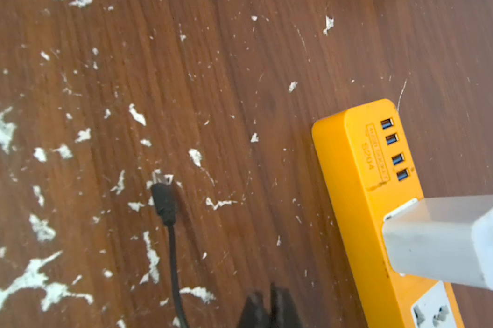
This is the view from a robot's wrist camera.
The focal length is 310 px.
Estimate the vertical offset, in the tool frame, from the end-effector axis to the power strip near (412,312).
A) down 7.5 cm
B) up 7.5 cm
A) down 7.5 cm

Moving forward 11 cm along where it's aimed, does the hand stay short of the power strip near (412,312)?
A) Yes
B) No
B) No

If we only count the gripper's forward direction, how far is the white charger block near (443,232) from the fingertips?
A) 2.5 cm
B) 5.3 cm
B) 5.3 cm

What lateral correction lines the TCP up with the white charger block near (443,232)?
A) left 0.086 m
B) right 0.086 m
B) right 0.086 m

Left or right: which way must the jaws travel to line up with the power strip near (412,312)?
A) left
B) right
B) right

